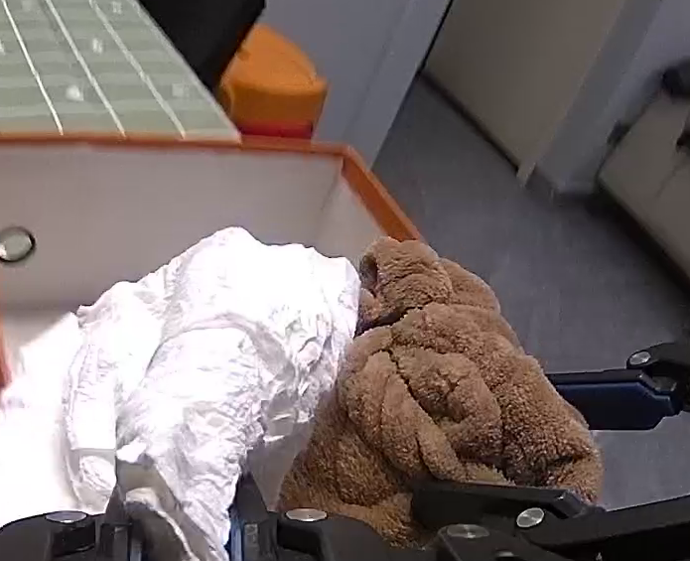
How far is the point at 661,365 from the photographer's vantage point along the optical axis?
0.207 metres

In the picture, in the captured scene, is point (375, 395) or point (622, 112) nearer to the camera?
point (375, 395)

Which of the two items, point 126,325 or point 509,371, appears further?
point 509,371

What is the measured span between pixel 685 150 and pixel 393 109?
121.8cm

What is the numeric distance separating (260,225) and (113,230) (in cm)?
8.6

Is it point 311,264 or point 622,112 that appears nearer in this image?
point 311,264

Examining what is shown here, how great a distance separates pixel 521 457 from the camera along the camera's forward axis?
201 millimetres

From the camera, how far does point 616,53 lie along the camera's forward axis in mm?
2302

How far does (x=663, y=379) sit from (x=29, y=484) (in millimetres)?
174

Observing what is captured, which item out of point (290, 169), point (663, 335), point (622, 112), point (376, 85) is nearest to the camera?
point (290, 169)

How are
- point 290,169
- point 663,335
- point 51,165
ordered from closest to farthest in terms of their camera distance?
point 51,165 → point 290,169 → point 663,335

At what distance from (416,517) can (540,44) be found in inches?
102.90

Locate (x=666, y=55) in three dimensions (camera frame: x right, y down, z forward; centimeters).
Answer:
(114.4, -76.8, 232.6)

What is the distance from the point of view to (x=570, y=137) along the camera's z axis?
250.6cm

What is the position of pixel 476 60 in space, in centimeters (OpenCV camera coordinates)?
(53.8, -85.7, 281.4)

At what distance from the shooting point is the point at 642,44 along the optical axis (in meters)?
2.223

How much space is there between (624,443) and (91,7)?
1591 millimetres

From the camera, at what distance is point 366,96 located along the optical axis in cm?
167.5

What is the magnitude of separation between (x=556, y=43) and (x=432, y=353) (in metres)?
2.538

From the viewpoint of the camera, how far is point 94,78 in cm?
59.7

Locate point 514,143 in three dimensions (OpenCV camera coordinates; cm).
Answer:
(64.5, -50.6, 270.2)

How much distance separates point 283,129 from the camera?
3.808 ft

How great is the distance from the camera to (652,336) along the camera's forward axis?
221.2 cm
